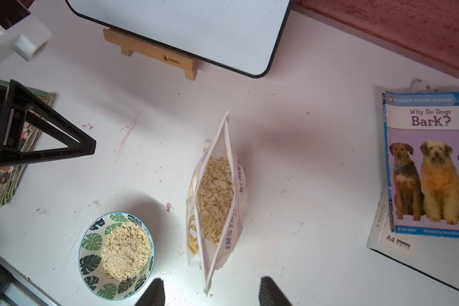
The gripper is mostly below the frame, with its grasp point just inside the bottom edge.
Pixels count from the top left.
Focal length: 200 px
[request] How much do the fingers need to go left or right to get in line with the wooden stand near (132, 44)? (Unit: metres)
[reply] 0.151 to the left
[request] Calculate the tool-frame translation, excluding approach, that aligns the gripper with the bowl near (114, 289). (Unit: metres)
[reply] 0.151 to the left, 0.202 down
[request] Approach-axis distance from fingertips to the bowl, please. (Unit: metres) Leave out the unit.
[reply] 0.143
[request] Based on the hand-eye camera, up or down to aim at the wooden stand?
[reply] up
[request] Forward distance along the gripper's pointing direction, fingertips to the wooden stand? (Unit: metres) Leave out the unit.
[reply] 0.383
